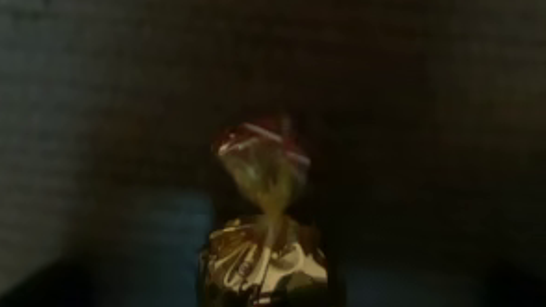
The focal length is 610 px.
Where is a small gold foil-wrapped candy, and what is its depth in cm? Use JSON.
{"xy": [271, 289], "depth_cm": 7.9}
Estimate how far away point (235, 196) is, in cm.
8.7
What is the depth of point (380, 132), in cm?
8.4
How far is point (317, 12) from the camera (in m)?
0.078
